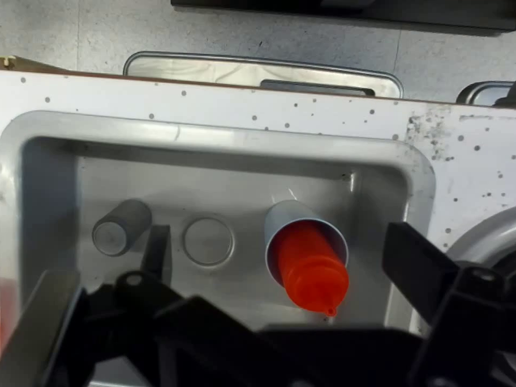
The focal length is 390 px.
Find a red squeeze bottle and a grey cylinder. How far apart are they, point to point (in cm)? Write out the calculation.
Red squeeze bottle: at (312, 267), depth ≈ 20.9 cm
Grey cylinder: at (123, 224), depth ≈ 25.7 cm
Difference across the image ≈ 11.2 cm
Depth difference = 25.7 - 20.9 = 4.8 cm
Total distance = sqrt(difference across the image^2 + depth difference^2) = sqrt(11.2^2 + 4.8^2) = 12.2 cm
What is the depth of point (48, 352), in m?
0.085
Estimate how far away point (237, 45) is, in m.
0.761
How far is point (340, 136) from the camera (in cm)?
22.0
